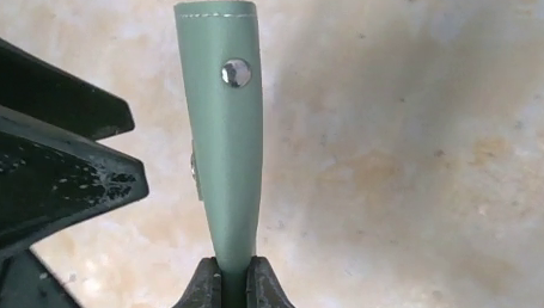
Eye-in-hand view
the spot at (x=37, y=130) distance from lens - 136 mm
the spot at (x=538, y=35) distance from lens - 204 mm
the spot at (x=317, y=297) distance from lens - 244 mm
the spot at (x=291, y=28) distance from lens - 261 mm
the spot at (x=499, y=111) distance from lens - 209 mm
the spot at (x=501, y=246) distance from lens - 205 mm
